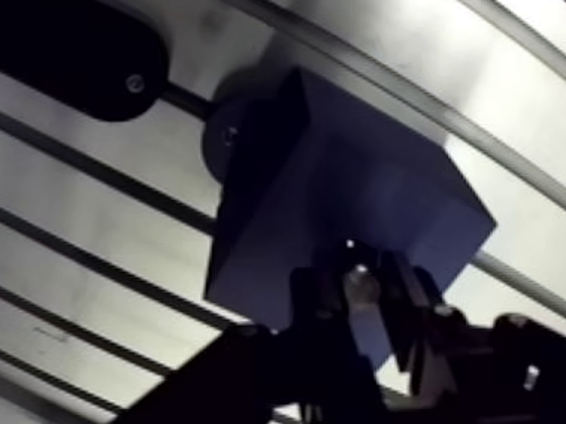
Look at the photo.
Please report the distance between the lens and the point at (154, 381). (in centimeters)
31.8cm

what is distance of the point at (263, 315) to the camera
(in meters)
0.200m

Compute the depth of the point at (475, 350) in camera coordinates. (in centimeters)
11.4cm

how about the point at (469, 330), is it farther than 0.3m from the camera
no

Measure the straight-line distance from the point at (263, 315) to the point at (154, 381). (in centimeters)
15.0cm

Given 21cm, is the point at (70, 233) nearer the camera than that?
no

